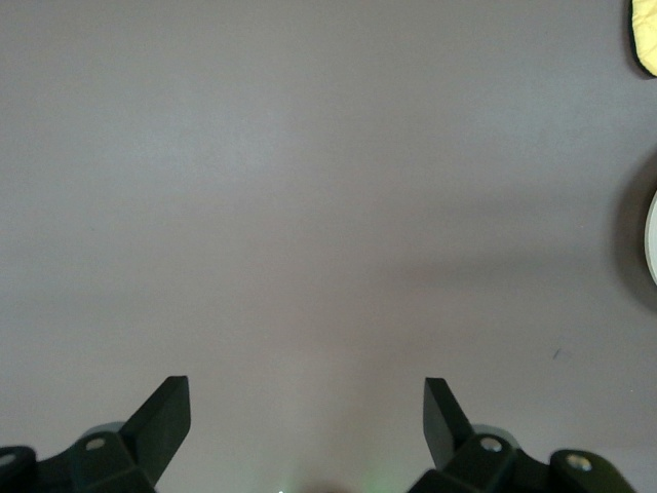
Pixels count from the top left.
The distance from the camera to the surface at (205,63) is 21.9 in.
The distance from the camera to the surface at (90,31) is 21.8 in.
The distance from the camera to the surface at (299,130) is 22.4 in.
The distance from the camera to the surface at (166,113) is 22.5 in.
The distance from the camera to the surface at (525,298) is 23.9 in.
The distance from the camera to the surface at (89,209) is 23.8 in.
